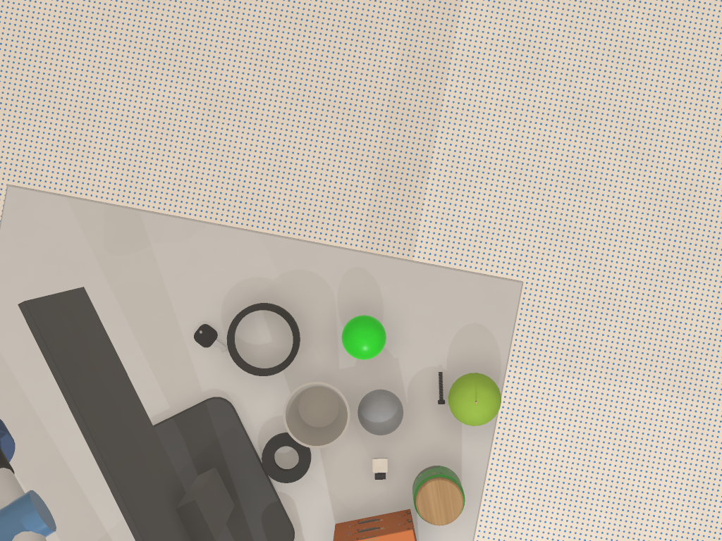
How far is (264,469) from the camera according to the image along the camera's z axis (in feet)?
7.713

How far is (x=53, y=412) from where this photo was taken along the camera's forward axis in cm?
237.0

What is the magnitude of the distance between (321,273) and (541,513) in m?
1.016

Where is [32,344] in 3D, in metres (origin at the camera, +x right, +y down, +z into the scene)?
(-0.422, 0.095, 2.368)

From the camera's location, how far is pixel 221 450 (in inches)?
92.91

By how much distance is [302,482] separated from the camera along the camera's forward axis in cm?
237.0

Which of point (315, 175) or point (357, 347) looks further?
point (315, 175)

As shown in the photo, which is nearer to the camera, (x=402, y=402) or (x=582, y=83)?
(x=402, y=402)

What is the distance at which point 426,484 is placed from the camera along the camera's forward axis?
2263mm

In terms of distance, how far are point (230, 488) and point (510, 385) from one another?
3.119 ft

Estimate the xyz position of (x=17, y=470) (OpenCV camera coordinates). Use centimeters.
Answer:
(-44.1, 25.7, 237.3)

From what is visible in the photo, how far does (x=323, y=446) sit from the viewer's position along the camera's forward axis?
227.1 cm

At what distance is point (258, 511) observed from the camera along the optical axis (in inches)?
92.98

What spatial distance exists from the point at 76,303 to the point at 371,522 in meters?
0.487

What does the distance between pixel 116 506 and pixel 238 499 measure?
15.8 cm

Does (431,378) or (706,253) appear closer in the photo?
(431,378)

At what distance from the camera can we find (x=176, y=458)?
7.745ft
